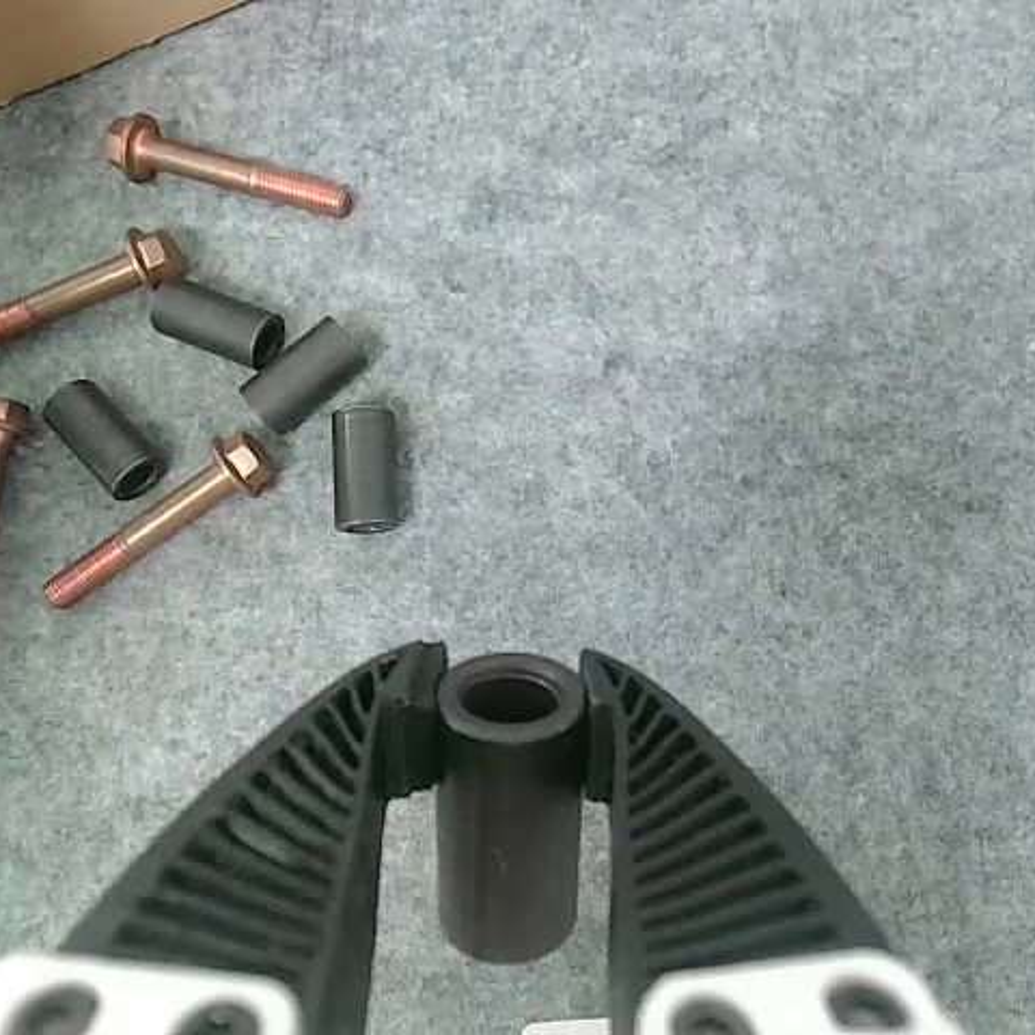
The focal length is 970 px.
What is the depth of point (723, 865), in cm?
9.2
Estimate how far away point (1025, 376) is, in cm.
28.1
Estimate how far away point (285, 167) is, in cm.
30.7
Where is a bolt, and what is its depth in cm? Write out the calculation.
Position in the image: (238, 464)
Edge pixels: (50, 578), (263, 451)
Size in pixels = sqrt((263 - 50)^2 + (578 - 451)^2) = 248 px
Physical size ≈ 7.5 cm
Distance = focal length * physical size / size in pixels = 970 * 7.5 / 248 = 29.3 cm
